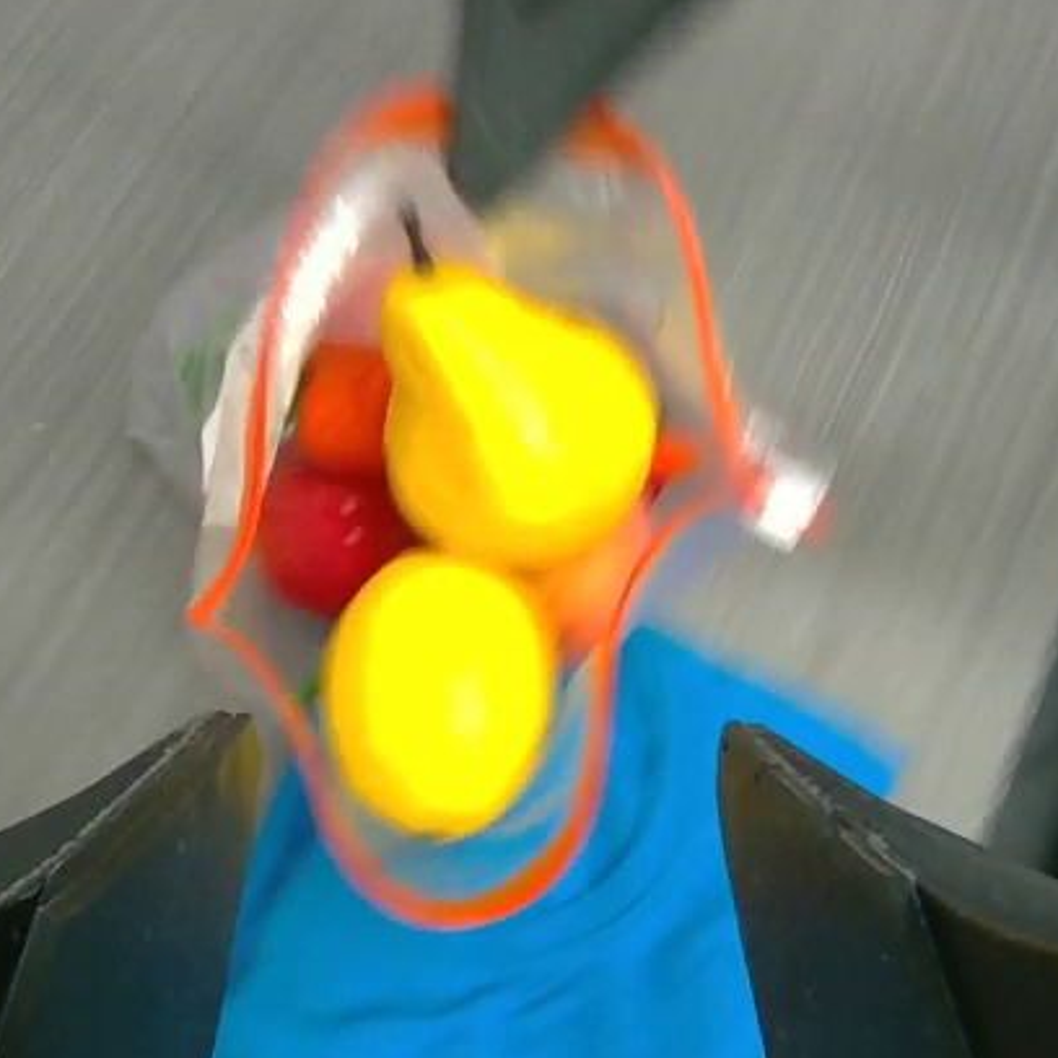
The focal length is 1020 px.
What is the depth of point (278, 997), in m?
0.362
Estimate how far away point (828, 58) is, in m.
0.498
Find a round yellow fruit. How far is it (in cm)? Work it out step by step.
Position in the image: (439, 672)
Opposite edges: (398, 826), (473, 564)
Span in the image = √((473 - 398)² + (826 - 564)²) = 273 px
Actual span ≈ 7.8 cm
Distance from the camera = focal length × actual span / span in the image = 1020 × 7.8 / 273 = 29.1 cm
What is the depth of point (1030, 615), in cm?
43.4
